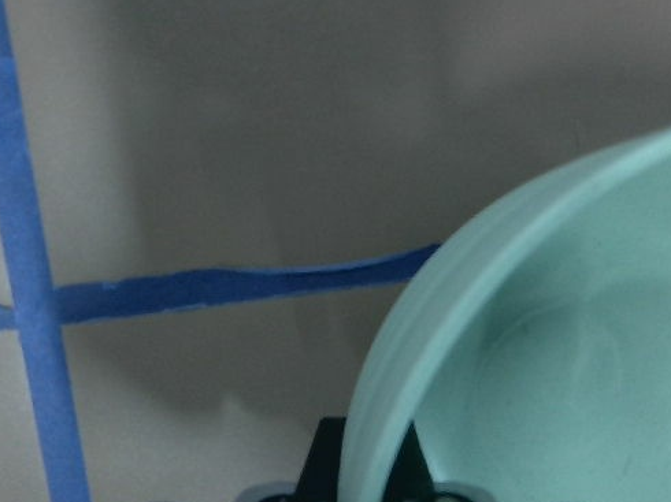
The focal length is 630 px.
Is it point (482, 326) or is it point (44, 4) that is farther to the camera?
point (482, 326)

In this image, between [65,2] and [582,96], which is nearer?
[65,2]

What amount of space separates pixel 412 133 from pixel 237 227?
0.166ft

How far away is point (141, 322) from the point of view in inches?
6.28

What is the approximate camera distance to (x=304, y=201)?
0.526 feet

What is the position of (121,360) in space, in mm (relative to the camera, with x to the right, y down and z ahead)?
(-55, 28, 161)

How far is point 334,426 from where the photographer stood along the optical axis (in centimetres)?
15.2

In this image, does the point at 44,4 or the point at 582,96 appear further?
the point at 582,96

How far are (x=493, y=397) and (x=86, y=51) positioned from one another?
0.134 m

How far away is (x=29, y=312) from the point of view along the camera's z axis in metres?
0.154

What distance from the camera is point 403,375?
0.436 feet

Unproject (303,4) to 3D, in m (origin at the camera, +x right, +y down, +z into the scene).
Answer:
(-0.008, -0.059, 0.151)

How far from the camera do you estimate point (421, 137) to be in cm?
16.2

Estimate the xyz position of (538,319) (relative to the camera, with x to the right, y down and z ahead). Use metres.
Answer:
(0.053, 0.018, 0.168)

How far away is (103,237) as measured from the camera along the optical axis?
15.4 cm

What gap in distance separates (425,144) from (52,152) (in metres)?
0.092

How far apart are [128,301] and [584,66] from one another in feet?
0.432

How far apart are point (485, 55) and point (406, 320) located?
71 mm

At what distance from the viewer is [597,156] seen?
0.161 metres

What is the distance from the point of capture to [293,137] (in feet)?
0.514

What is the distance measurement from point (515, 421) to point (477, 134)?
0.253ft
